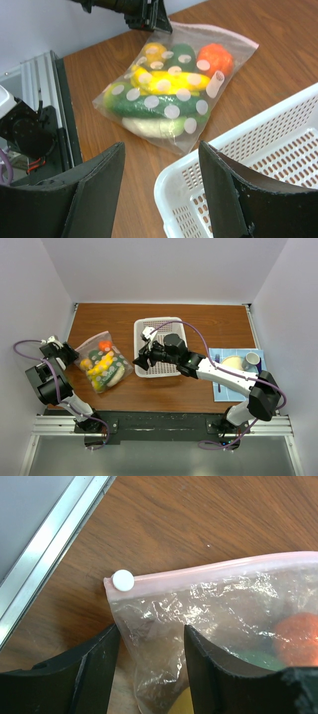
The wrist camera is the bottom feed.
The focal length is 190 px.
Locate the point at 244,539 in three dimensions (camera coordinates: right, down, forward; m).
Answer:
(0.088, -0.061, 0.206)

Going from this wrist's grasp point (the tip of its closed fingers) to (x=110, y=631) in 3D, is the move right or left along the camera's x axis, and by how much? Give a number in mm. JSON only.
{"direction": "left", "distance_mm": 25}

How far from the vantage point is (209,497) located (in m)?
0.19

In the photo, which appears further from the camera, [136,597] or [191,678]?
[136,597]

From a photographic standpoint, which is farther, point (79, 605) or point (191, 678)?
point (79, 605)

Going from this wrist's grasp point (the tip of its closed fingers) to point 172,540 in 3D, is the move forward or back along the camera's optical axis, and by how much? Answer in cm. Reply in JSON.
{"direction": "forward", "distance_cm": 2.6}

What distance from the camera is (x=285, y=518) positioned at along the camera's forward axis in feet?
0.75

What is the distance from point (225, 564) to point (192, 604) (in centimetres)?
4.6

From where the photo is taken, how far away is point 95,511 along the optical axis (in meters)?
0.15

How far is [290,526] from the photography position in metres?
0.23

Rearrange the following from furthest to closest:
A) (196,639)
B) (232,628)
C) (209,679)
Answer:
(232,628) > (196,639) > (209,679)

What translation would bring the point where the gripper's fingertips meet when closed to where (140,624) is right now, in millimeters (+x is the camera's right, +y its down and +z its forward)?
(-9, -3, 4)

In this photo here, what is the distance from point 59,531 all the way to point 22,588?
0.156 ft

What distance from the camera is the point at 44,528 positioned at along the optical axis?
13.6 centimetres

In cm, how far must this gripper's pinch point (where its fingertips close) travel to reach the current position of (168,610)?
2.1

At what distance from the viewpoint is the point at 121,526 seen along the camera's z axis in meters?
0.16

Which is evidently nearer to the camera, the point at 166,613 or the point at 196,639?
the point at 196,639

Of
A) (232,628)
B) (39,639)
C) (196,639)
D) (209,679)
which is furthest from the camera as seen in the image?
(232,628)

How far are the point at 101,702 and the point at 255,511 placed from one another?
0.753 feet

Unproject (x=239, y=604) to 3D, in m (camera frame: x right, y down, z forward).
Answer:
(0.072, 0.008, 0.181)

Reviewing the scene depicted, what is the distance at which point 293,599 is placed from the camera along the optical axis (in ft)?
0.65

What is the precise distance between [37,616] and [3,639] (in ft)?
0.08

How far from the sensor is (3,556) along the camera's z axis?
0.415 feet

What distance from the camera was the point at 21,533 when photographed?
13.0cm

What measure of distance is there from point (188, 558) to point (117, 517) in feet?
0.23

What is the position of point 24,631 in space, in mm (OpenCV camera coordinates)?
(-96, 24, 133)

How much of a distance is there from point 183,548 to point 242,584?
0.06 meters
